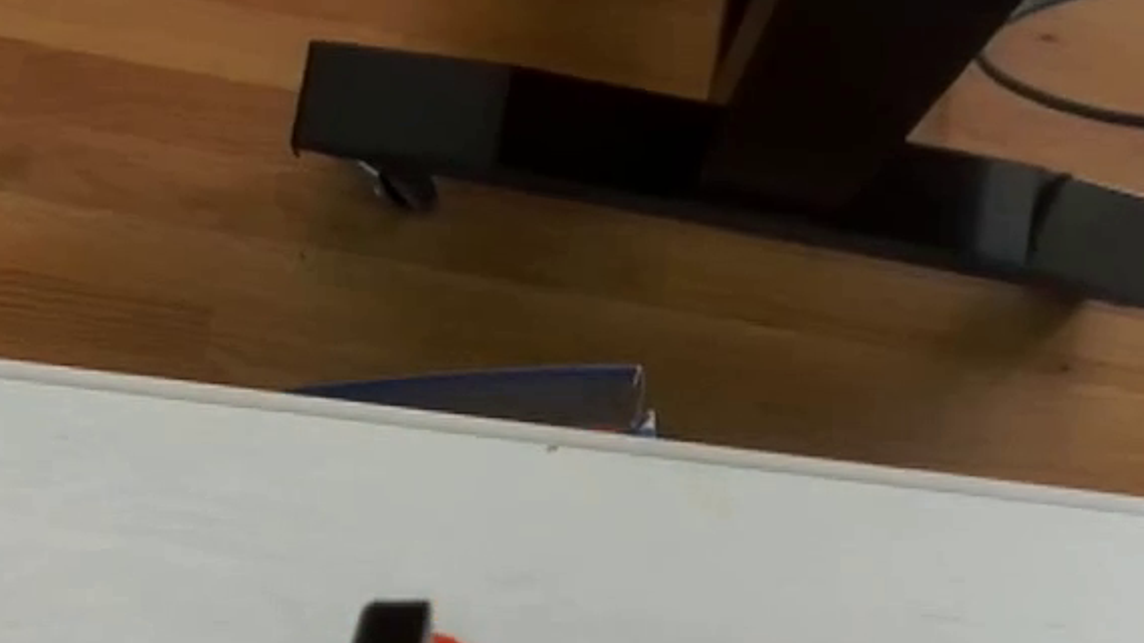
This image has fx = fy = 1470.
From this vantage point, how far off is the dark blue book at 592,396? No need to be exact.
85 cm
